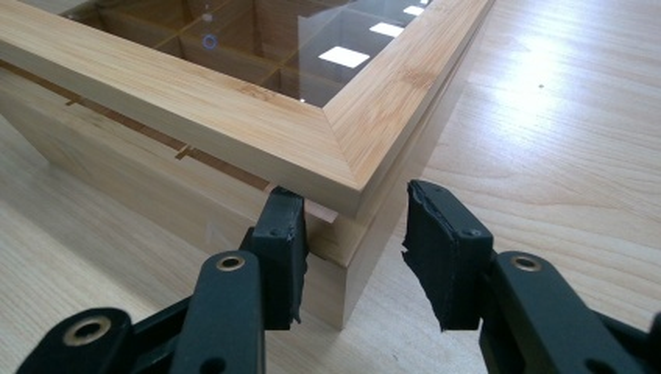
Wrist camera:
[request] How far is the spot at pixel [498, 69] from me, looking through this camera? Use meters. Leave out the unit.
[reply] 0.295
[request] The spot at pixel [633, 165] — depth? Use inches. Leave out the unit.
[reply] 8.9
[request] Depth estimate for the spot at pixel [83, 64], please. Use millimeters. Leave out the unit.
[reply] 108
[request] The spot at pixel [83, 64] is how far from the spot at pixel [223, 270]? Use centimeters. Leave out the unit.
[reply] 9.1
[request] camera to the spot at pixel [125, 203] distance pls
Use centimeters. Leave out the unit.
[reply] 20.5
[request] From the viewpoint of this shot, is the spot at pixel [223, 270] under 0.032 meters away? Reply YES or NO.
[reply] NO
